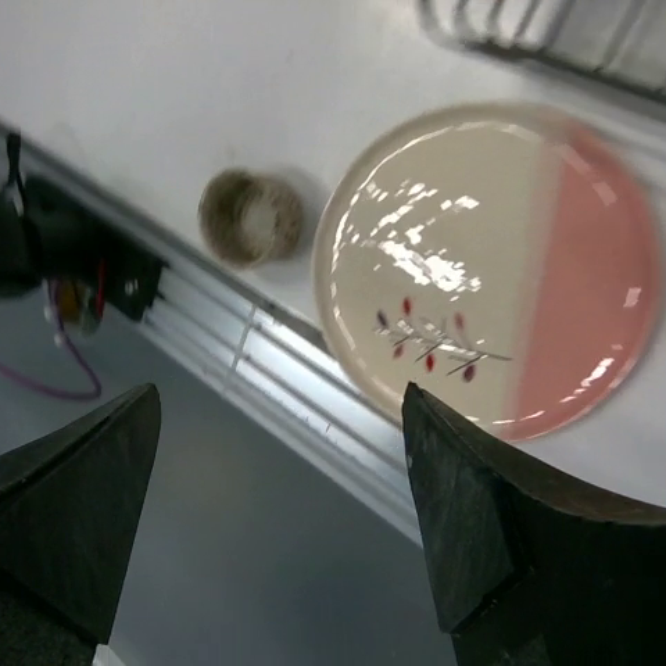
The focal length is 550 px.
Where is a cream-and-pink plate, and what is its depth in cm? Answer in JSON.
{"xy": [489, 269], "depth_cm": 33.3}
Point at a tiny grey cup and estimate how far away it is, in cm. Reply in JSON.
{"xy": [249, 211], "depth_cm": 42.4}
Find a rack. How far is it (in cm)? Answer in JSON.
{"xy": [655, 52], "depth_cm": 27.0}
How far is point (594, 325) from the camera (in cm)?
30.5
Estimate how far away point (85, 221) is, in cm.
50.7
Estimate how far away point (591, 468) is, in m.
0.326
